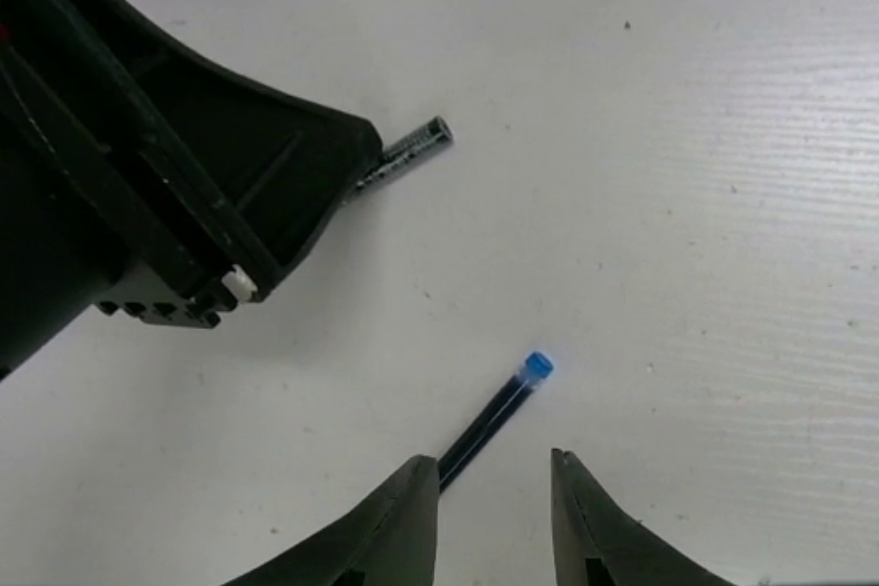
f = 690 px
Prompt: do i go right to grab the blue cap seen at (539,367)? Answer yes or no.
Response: Yes

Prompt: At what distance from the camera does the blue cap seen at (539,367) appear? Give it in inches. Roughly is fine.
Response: About 10 in

